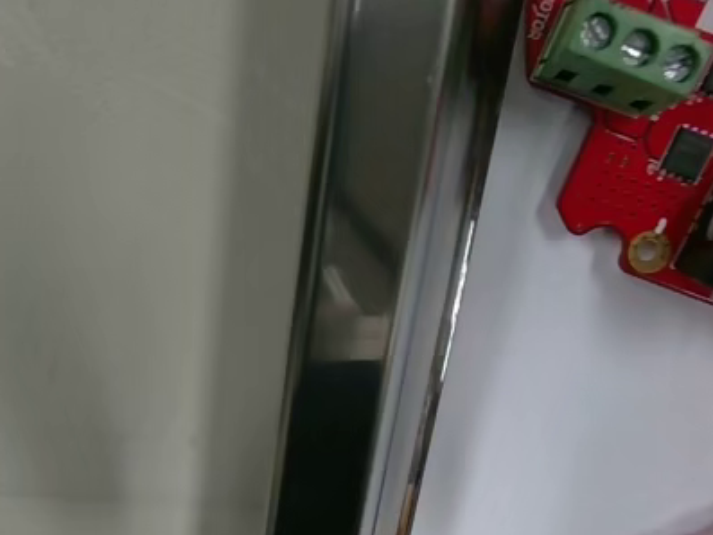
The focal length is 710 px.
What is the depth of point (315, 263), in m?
0.072
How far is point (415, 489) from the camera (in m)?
0.117
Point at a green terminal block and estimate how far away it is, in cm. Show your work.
Location: (598, 51)
Opposite edges: (554, 32), (694, 87)
Apparent size = √((694 - 554)² + (87 - 32)²) = 150 px
Real size ≈ 1.7 cm
Depth = focal length · real size / apparent size = 710 · 1.7 / 150 = 8.0 cm
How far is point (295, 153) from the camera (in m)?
0.098
